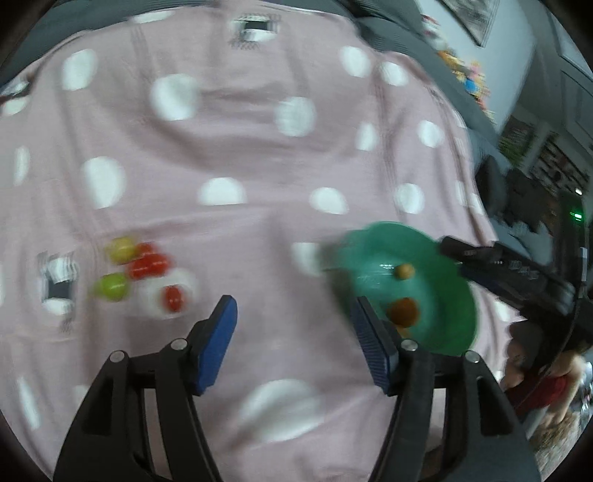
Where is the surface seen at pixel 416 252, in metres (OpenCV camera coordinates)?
(0.188, 0.015, 0.325)

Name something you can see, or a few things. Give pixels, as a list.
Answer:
- bowl (445, 259)

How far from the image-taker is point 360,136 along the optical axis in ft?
1.459

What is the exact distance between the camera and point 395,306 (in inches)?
10.57

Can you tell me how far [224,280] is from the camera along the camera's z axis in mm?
265

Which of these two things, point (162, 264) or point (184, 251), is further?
point (184, 251)

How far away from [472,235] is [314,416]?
0.556 metres

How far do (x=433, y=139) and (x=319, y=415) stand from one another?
1.954 feet

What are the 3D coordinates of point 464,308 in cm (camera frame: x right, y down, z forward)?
(24.3, 9.5, 25.5)

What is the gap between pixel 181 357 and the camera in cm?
6.7

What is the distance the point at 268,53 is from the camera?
0.259 meters

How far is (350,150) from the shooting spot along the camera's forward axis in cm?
45.2

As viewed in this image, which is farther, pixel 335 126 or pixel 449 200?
pixel 449 200

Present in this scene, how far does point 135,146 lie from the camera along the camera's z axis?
0.246 metres

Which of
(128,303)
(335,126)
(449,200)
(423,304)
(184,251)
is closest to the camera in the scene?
(128,303)

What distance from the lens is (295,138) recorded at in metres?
0.364

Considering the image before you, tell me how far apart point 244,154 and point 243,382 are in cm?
31.6

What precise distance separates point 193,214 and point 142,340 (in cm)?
17.5
